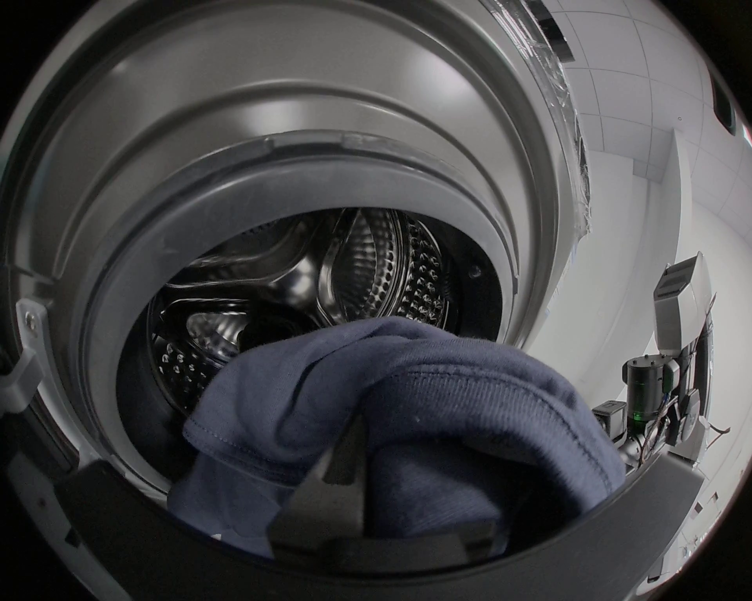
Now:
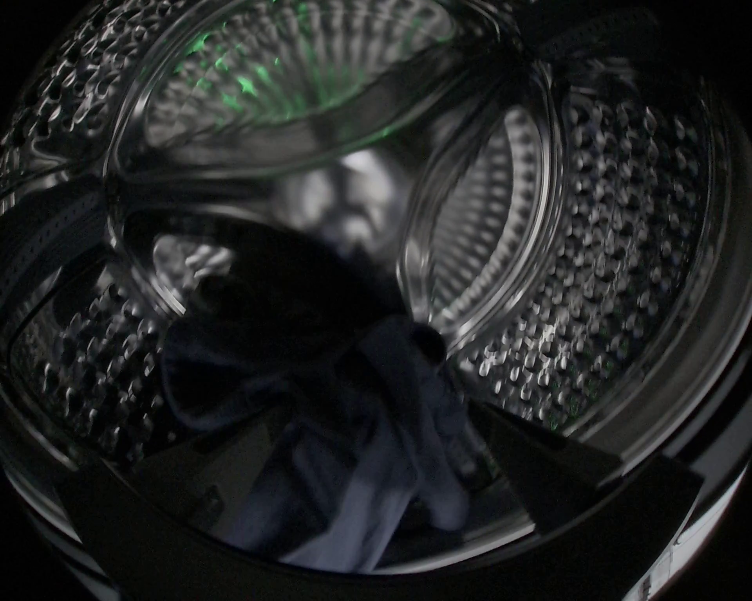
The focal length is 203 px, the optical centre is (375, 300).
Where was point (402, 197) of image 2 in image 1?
[312, 280]
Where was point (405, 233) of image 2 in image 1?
[317, 293]
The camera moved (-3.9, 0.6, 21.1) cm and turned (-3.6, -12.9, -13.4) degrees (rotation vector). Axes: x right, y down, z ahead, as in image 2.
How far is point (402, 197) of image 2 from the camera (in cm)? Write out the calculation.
Match in image 1: (312, 280)
Lens distortion: too large to triangulate
Depth by eye ≈ 14.6 cm
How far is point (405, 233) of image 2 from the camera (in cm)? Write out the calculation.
Match in image 1: (317, 293)
Lens distortion: small
Without the rotation = (317, 293) rotated by (3.6, 12.9, 13.4) degrees = (368, 273)
Parallax in y = 273 − 233 = 40 px
Pixels from centre = 273 − 300 = -27 px
Depth = (focal length × move down − pixels from centre × move ahead) ÷ parallax = (203 × 0.6 − (-27) × 21.1) ÷ 40 = (121.8 − (-569.7)) ÷ 40 = 691.5 ÷ 40 = 17.3 cm
